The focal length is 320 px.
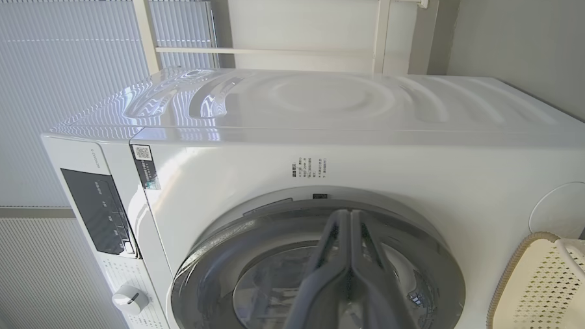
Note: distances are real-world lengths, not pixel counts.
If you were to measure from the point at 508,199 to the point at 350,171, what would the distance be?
23.2cm

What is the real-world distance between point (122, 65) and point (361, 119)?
1.072 metres

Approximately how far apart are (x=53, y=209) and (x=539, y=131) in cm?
174.6

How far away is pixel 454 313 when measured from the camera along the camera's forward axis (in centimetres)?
48.3

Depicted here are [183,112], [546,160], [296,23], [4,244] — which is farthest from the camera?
[4,244]

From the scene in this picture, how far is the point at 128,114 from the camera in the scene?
48.7cm

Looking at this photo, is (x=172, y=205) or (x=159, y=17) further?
(x=159, y=17)

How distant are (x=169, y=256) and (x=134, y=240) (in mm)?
54

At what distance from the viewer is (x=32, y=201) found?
4.999 feet

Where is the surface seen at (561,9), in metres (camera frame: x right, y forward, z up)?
(0.490, 0.513, 0.287)

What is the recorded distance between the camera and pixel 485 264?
47.9 centimetres

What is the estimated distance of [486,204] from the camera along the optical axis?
41.8cm

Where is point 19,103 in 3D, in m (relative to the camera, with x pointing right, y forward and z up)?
(-1.014, 1.315, 0.227)

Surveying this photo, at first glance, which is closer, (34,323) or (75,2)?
(75,2)

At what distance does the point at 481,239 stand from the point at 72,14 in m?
1.376

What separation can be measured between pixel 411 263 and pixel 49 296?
195.8 centimetres

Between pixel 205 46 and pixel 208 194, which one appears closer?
pixel 208 194

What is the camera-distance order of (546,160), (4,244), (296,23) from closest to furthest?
(546,160), (296,23), (4,244)

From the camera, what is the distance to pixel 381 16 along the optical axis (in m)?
0.992

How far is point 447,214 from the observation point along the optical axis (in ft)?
1.413

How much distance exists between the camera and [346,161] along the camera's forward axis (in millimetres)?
398

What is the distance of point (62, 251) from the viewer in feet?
5.186

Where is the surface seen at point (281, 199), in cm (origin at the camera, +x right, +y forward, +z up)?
(-1.4, 42.7, -4.7)
